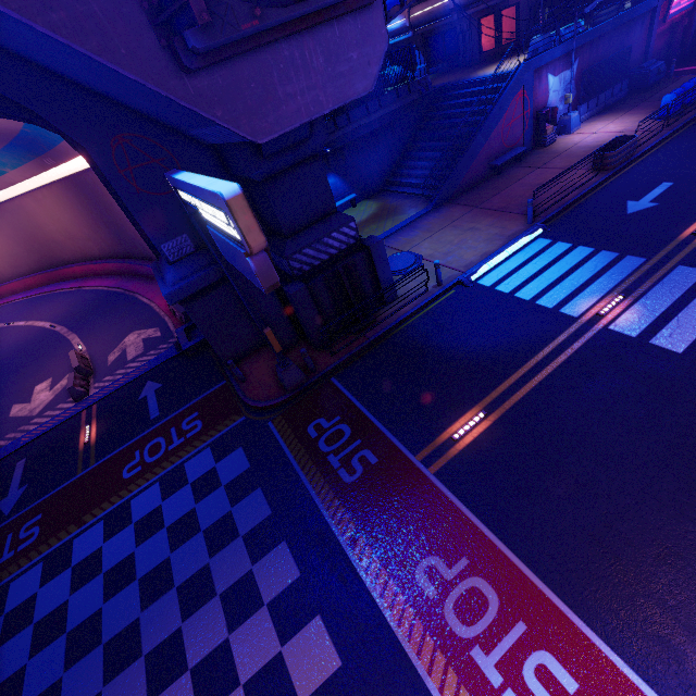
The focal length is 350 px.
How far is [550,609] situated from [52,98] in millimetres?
16072

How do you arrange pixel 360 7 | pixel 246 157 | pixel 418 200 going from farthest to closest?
pixel 418 200
pixel 246 157
pixel 360 7

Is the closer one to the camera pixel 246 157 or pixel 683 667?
pixel 683 667

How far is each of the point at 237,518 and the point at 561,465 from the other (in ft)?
26.8

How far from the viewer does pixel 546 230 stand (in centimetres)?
1502

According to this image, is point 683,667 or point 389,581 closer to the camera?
point 683,667

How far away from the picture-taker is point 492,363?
10586 mm

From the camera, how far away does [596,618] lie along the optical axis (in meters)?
5.88

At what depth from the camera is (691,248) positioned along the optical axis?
11.6 metres

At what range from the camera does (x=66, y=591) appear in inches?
367

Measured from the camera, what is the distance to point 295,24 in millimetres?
6309

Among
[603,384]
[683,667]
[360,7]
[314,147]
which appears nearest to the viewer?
[683,667]

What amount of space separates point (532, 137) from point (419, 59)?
52.0 feet

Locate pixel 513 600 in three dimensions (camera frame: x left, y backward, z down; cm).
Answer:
(-304, -638, 463)

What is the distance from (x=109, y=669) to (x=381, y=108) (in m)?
27.9

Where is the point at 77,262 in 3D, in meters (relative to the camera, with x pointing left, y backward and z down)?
(25.48, -32.81, -8.05)

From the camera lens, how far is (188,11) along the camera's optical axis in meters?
5.43

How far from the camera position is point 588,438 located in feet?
26.5

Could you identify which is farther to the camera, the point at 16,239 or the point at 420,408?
the point at 16,239

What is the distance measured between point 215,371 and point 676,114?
88.1 ft

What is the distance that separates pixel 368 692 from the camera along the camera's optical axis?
239 inches

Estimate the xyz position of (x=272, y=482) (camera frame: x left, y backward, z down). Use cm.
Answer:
(214, -987, 381)

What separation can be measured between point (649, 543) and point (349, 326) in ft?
33.3
